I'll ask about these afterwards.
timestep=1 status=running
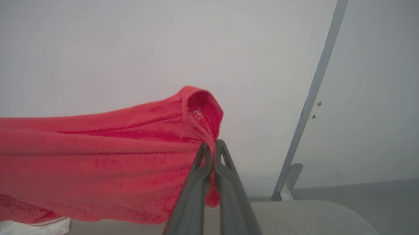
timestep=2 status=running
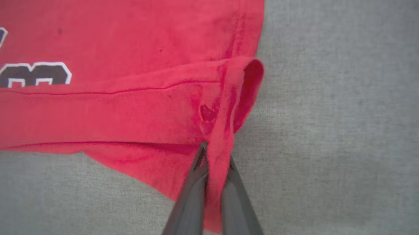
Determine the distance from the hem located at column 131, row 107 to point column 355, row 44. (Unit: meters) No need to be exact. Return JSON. {"estimate_m": 0.16}
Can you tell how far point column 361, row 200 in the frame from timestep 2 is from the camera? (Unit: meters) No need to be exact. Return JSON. {"estimate_m": 0.10}
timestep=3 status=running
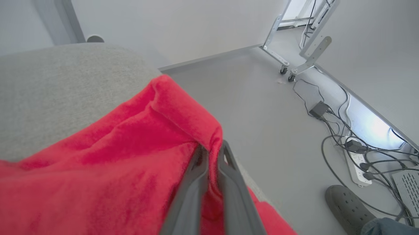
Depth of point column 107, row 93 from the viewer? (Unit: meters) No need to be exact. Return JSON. {"estimate_m": 0.24}
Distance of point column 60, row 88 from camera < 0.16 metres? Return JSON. {"estimate": false}
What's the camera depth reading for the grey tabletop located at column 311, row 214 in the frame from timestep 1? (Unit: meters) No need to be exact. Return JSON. {"estimate_m": 0.32}
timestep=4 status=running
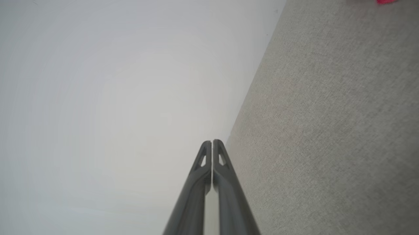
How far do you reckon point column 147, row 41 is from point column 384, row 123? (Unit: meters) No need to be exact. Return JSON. {"estimate_m": 0.48}
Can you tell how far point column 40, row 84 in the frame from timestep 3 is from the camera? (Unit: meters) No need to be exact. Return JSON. {"estimate_m": 0.22}
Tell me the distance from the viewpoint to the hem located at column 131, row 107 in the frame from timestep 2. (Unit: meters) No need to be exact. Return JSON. {"estimate_m": 0.11}
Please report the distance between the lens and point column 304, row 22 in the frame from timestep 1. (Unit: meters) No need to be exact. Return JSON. {"estimate_m": 0.27}
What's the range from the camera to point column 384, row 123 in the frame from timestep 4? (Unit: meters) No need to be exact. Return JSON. {"estimate_m": 0.11}
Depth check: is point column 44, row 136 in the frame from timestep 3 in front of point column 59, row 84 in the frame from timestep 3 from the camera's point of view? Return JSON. {"estimate": true}
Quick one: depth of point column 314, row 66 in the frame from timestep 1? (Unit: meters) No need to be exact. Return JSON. {"estimate_m": 0.32}
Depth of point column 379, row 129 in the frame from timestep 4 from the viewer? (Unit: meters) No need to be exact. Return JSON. {"estimate_m": 0.12}
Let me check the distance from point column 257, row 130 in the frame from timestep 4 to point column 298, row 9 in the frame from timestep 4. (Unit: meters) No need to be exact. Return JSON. {"estimate_m": 0.21}
